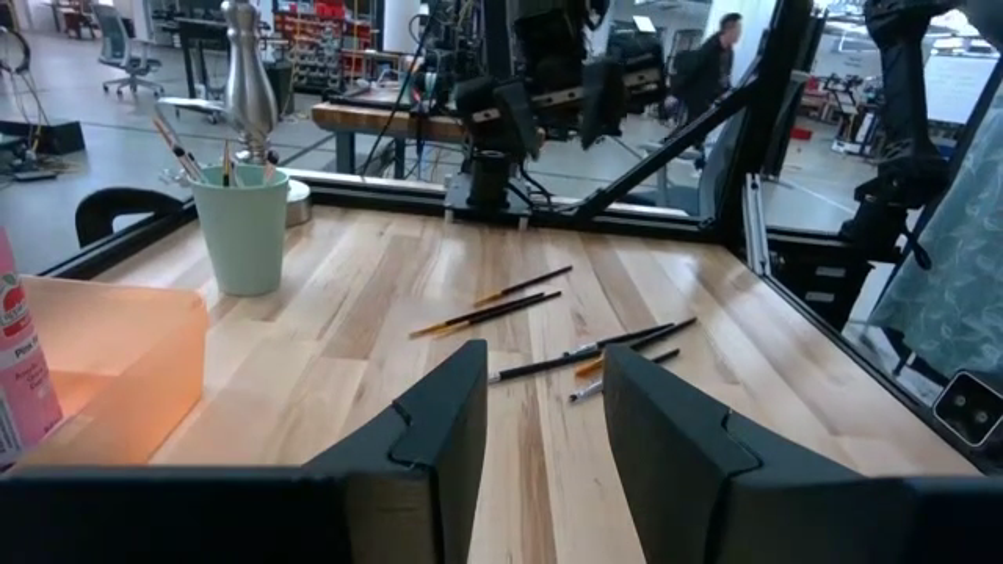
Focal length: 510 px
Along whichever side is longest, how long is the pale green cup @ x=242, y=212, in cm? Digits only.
12.4

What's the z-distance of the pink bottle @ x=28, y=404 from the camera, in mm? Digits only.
260

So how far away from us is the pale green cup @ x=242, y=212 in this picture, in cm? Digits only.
43.6

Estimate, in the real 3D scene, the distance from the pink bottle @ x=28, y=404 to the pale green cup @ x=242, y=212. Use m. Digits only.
0.217

